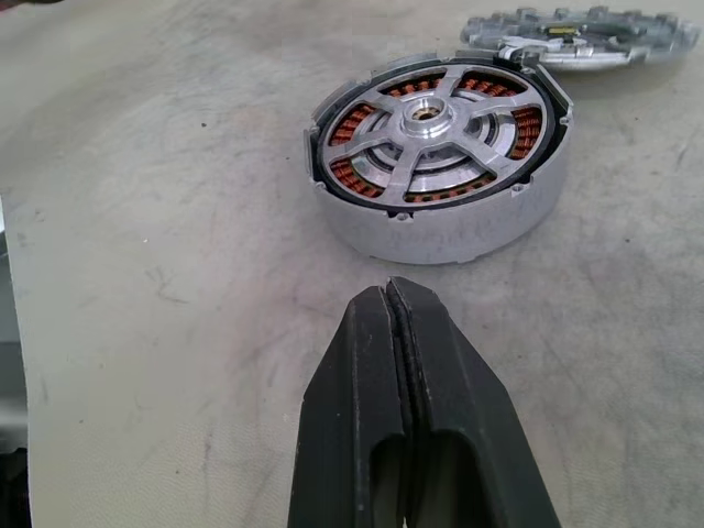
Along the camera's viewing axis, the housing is 14 cm out.
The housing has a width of 9 cm.
